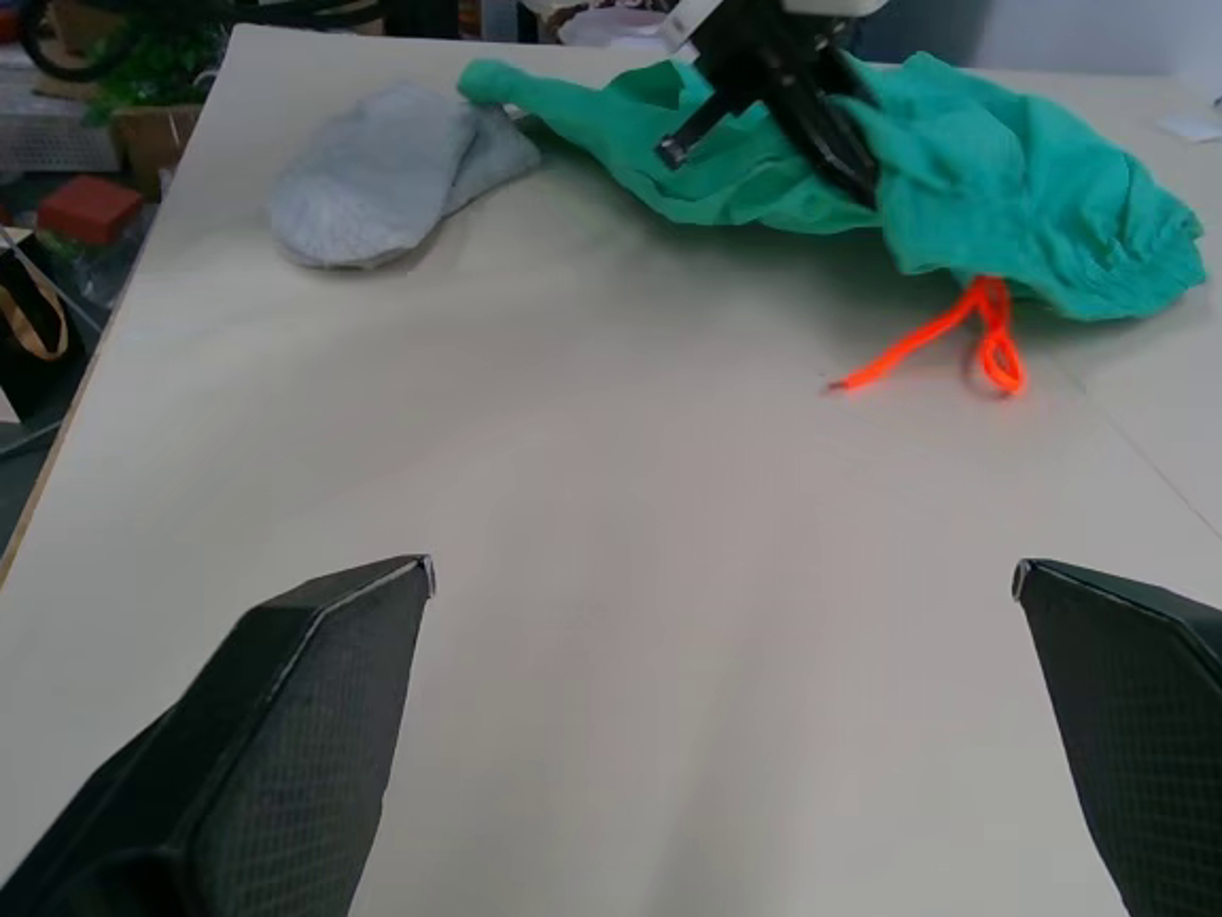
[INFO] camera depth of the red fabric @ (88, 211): 39.3in
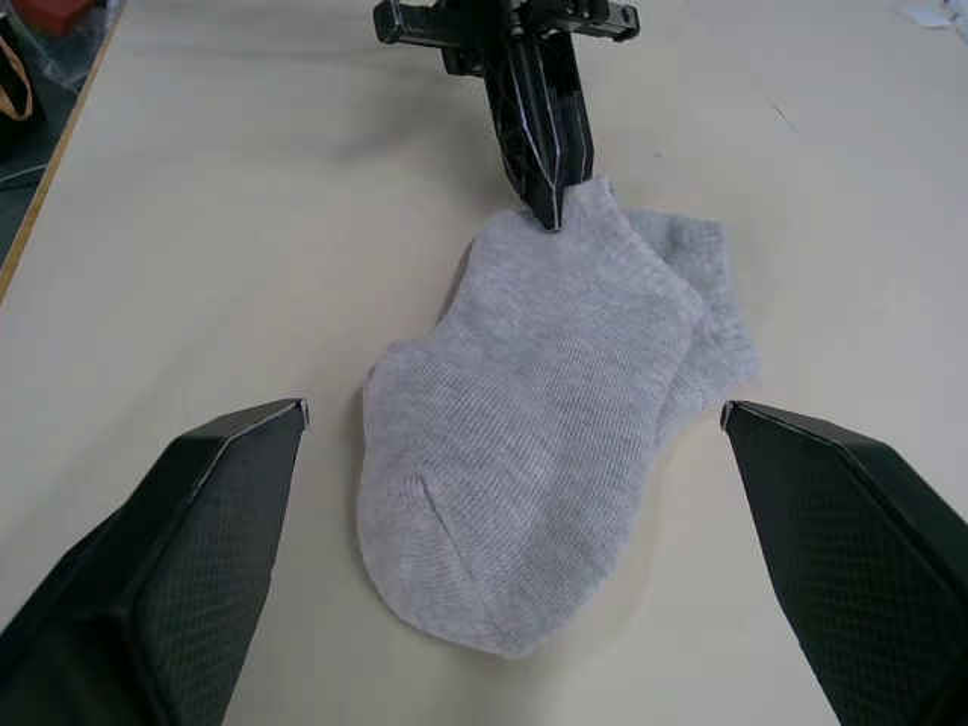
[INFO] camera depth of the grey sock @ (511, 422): 6.4in
